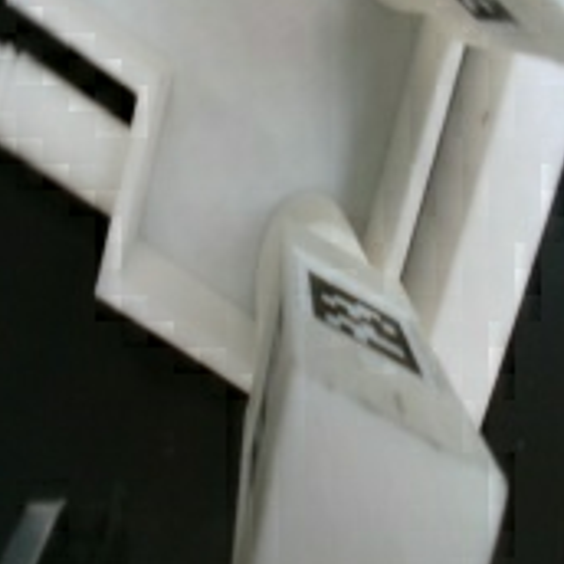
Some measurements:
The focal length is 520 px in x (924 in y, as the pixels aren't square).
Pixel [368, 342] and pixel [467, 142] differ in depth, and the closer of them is pixel [368, 342].
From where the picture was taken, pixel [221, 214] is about 0.155 m away.
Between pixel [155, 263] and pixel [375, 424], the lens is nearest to pixel [375, 424].
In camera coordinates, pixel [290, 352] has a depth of 0.071 m.
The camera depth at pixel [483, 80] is 0.139 m.
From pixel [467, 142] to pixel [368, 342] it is 0.072 m.
